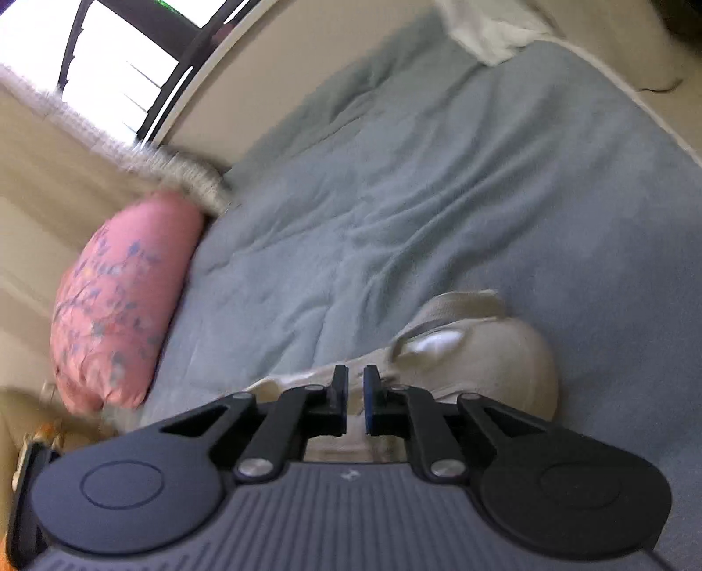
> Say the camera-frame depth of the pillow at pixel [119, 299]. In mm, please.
About 651 mm
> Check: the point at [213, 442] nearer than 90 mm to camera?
Yes
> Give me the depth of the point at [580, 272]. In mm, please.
About 180 mm
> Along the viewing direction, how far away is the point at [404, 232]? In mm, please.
About 317 mm
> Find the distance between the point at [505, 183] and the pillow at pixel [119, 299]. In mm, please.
About 816 mm
